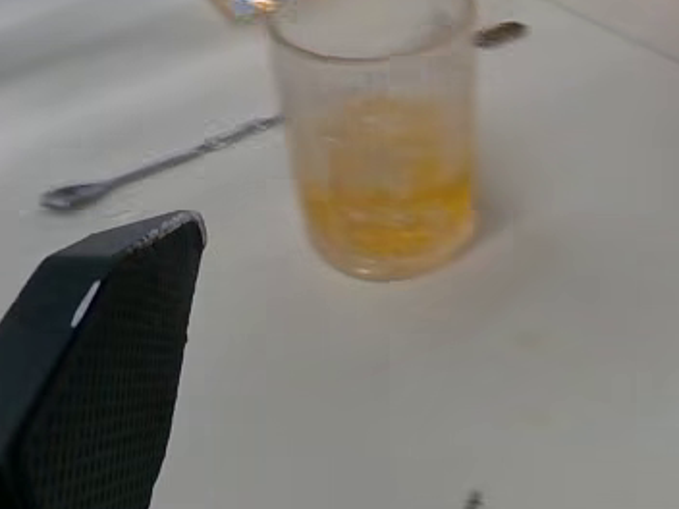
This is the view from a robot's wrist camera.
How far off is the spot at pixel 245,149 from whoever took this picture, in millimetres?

338 millimetres, roughly.

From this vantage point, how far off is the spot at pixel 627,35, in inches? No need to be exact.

The depth is 15 inches.

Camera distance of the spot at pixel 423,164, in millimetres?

242 millimetres or so.

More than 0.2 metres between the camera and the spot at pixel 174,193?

yes

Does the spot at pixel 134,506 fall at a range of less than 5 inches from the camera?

yes

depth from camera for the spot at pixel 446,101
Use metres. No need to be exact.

Roughly 0.23 metres.

